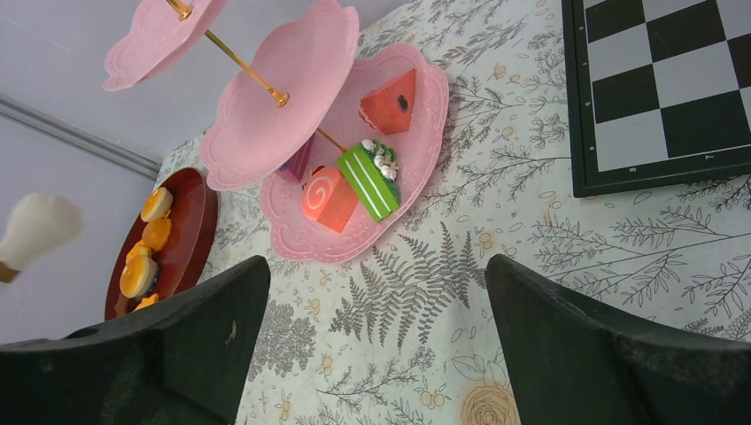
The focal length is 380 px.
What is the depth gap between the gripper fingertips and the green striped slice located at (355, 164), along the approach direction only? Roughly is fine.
The green striped slice located at (355, 164) is 18 centimetres ahead.
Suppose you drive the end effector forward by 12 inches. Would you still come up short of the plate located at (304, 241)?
no
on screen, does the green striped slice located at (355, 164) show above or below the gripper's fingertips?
In the photo, the green striped slice located at (355, 164) is above the gripper's fingertips.
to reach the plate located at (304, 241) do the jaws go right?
no
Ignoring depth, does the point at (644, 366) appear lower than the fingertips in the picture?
Yes.
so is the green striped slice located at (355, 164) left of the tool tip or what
yes
